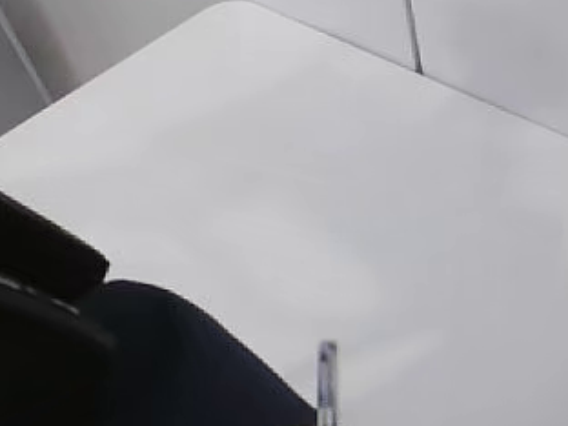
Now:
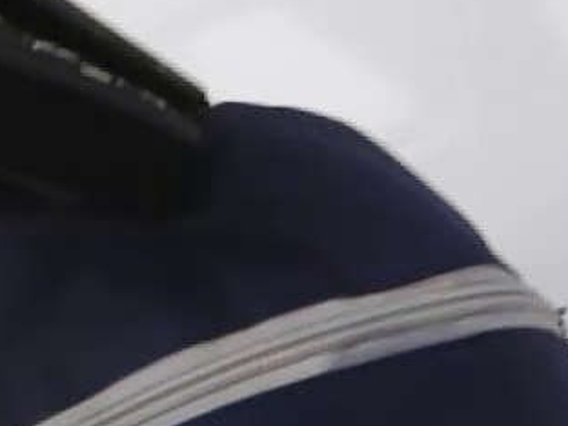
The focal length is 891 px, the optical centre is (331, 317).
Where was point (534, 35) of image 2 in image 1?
[542, 198]
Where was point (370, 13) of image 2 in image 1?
[360, 177]
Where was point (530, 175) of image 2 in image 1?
[541, 357]
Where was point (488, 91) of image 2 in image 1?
[490, 260]
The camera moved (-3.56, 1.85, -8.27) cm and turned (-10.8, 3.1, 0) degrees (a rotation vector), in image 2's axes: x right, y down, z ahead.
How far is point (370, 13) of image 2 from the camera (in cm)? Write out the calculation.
In image 1: (360, 177)
Lens distortion: small
Corrected for the turn = (360, 177) rotated by (10.8, -3.1, 0) degrees = (312, -3)
Shift in x = 312 - 370 = -58 px
Pixels from centre = 312 - 331 = -19 px
Depth = (focal length * move right - pixels from centre * move ahead) / shift = (891 * (-3.56) - (-19) * (-8.27)) / (-58) = (-3171.96 - 157.13) / (-58) = -3329.09 / (-58) = 57.4 cm
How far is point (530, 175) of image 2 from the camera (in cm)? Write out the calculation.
In image 1: (541, 357)
Lens distortion: small
Corrected for the turn = (541, 357) rotated by (10.8, -3.1, 0) degrees = (492, 189)
Shift in x = 492 - 530 = -38 px
Pixels from centre = 492 - 331 = 161 px
Depth = (focal length * move right - pixels from centre * move ahead) / shift = (891 * (-3.56) - 161 * (-8.27)) / (-38) = (-3171.96 - (-1331.47)) / (-38) = -1840.49 / (-38) = 48.4 cm
